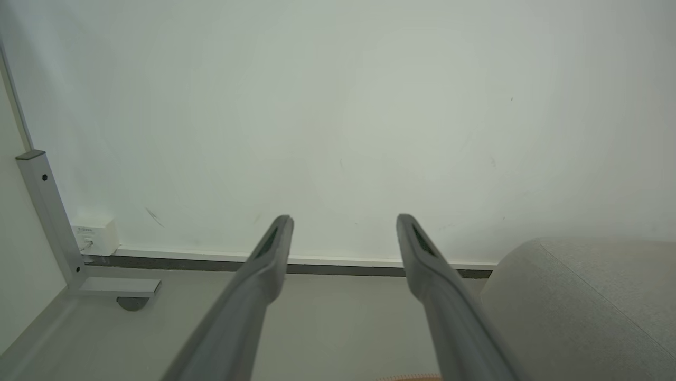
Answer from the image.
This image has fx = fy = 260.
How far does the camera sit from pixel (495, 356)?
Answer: It's about 2 inches away.
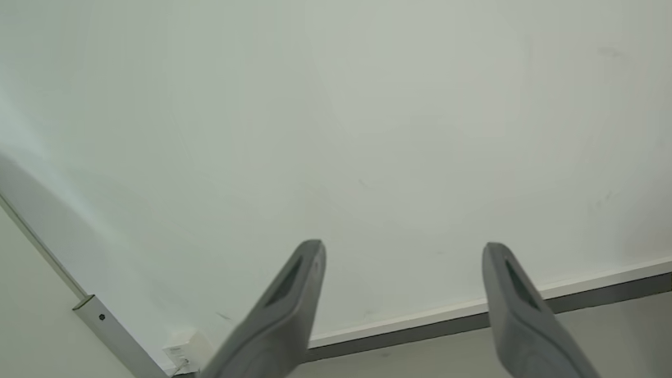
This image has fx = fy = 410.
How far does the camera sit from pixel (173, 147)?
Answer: It's about 31 inches away.
